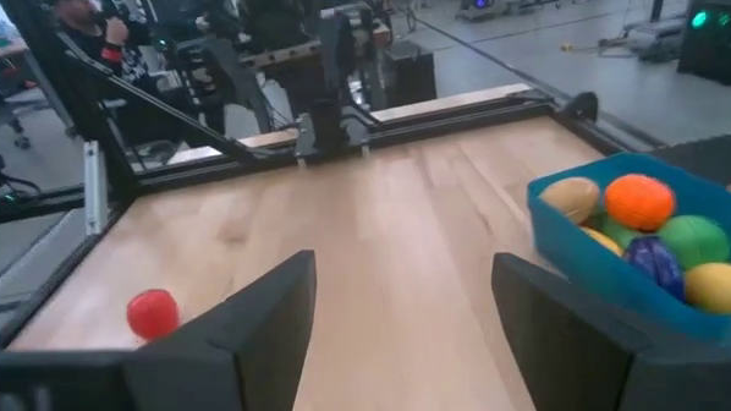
Which object lies further away from the lens, the spot at (655, 338) or the spot at (393, 354)? the spot at (393, 354)
Which object lies further away from the lens, the spot at (248, 261) or the spot at (691, 229)? the spot at (248, 261)
Which object lies further away from the lens, the spot at (284, 207) or the spot at (692, 288)? the spot at (284, 207)
I want to know how far the spot at (375, 256) is from the camera. No need to be exact. Say it as you would aloud. forty-three centimetres
how far the spot at (375, 256) from the spot at (692, 288)
No need to be exact. Say it as you would aloud. twenty-seven centimetres
What is the Euclidean distance between the spot at (393, 354) and the spot at (284, 207)? No need to be exact. Say it as you would aloud. thirty centimetres
The spot at (691, 229) is how far from the spot at (248, 261)? No need to be exact. Say it as you would aloud. forty-three centimetres
